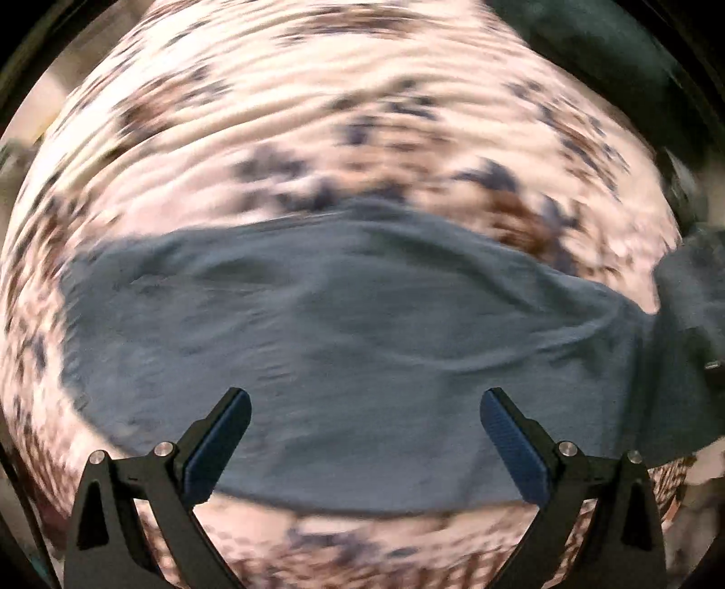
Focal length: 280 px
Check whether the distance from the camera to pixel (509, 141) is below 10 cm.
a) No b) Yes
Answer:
a) No
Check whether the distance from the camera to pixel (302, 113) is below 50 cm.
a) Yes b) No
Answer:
a) Yes
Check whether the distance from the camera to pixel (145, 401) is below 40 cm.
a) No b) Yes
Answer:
b) Yes
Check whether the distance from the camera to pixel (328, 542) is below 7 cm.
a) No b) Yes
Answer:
a) No
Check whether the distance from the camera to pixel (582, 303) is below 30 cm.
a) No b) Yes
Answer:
b) Yes
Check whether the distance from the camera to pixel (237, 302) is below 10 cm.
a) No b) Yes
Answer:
a) No
